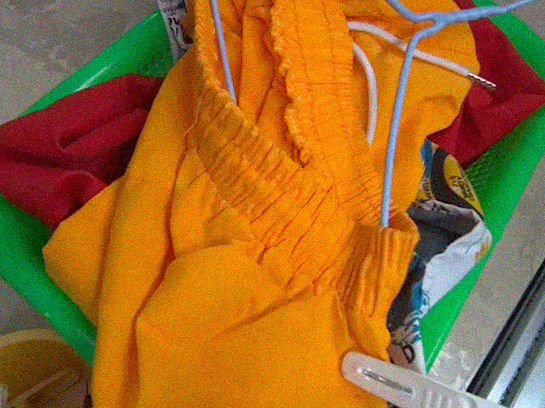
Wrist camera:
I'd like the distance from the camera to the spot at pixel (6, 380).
236 mm
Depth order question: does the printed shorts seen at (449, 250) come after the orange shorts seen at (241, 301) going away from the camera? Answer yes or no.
yes
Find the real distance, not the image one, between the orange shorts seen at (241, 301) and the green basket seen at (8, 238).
128 mm
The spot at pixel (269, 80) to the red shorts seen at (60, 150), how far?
114 mm
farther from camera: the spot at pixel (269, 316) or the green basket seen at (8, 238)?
the green basket seen at (8, 238)
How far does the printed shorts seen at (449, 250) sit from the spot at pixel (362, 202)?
52 mm
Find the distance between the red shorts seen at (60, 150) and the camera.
211 mm
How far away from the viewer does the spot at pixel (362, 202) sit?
198 mm
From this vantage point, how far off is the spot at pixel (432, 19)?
219 mm
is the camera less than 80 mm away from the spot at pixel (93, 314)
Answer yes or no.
no
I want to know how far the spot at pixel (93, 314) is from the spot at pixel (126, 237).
39 mm
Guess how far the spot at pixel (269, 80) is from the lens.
209 mm
